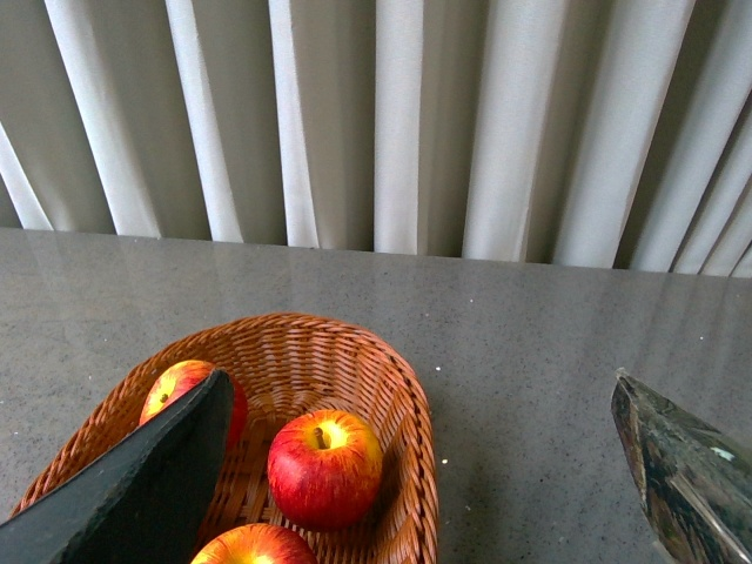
Query: Can the hand, opened 4.6 cm, get around the red apple at (324,455)?
Result: No
Query: Which one's nearer, the brown basket or the red apple at (324,455)?
Result: The red apple
